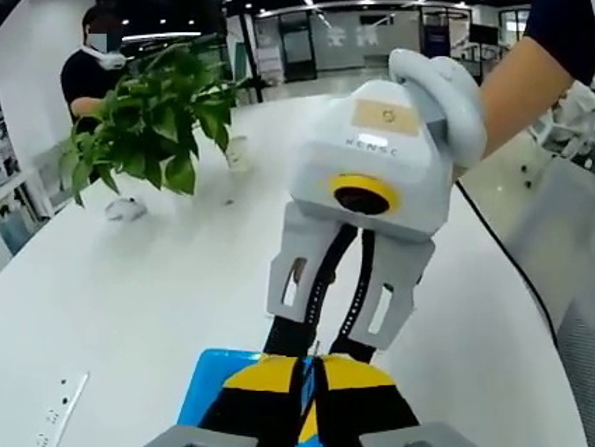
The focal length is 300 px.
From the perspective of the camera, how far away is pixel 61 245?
1.926 ft

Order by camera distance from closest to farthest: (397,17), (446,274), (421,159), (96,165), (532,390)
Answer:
(421,159) < (532,390) < (446,274) < (96,165) < (397,17)

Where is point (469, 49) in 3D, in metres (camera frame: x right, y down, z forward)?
(3.064, -3.123, 3.972)

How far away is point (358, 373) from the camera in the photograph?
0.09m

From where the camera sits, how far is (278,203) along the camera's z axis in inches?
22.85

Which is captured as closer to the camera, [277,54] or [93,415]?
[93,415]

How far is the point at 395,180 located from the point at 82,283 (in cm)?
57.8

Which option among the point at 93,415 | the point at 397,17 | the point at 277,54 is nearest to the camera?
the point at 93,415

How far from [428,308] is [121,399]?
381mm

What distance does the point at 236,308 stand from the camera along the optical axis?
0.36m

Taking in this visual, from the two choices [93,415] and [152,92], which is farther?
[152,92]

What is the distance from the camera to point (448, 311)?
304 mm

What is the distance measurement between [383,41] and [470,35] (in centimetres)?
216.6

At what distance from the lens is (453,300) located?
0.32 metres

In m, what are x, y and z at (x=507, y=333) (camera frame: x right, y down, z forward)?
(0.236, 0.125, 0.255)

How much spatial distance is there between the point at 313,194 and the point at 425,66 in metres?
0.08

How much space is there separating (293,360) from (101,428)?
0.30 m

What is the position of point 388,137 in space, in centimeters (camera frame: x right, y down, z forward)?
(3.2, -3.1, 9.8)

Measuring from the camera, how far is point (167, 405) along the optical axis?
0.25 meters

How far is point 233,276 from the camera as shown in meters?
0.42

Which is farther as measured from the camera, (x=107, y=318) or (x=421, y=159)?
(x=107, y=318)

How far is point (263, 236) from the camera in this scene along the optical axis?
1.611ft

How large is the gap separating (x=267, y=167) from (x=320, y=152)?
65.8 cm
